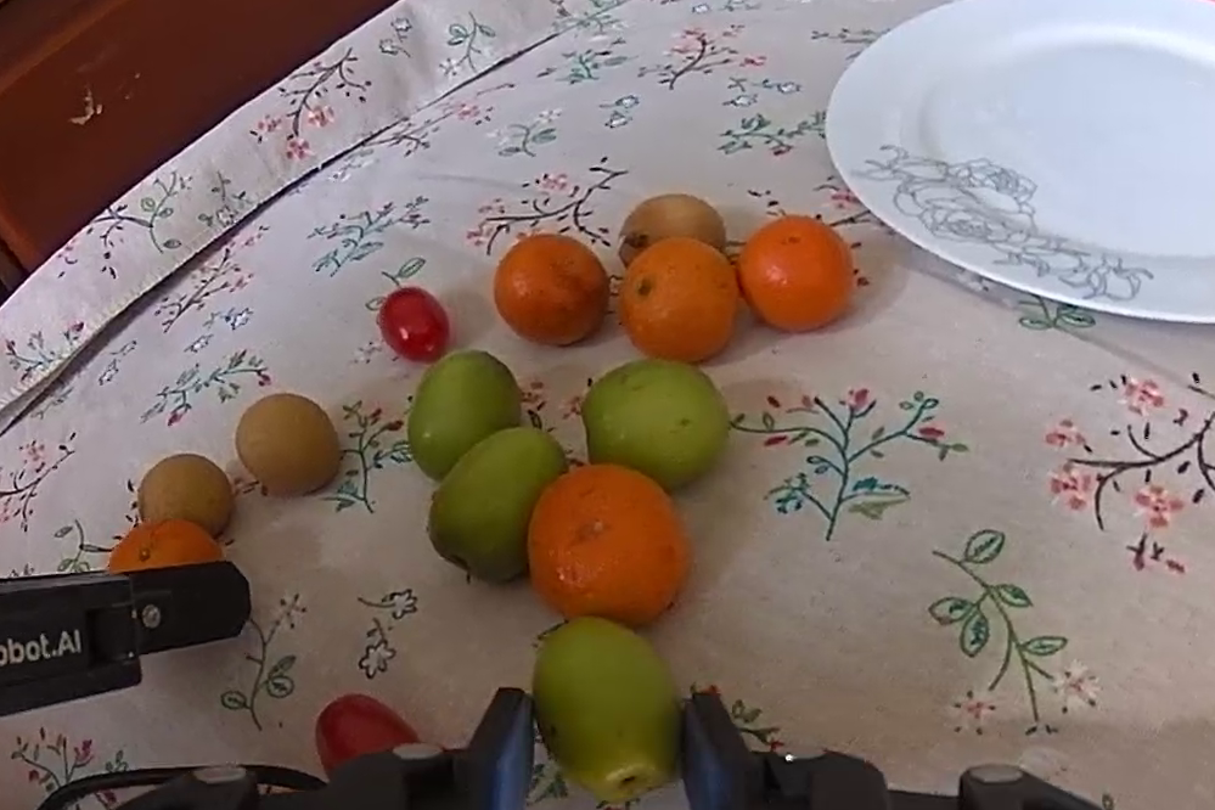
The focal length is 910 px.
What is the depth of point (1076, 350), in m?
0.20
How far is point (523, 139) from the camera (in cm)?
33.7
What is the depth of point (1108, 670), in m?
0.16
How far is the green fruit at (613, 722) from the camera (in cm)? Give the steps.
Actual size ≈ 3.1 cm
Edge pixels: (572, 619), (642, 794)
Size in the image = √((642 − 572)² + (794 − 619)²) = 188 px
Distance from the camera = focal length × actual size / size in the image = 910 × 3.1 / 188 = 15.0 cm
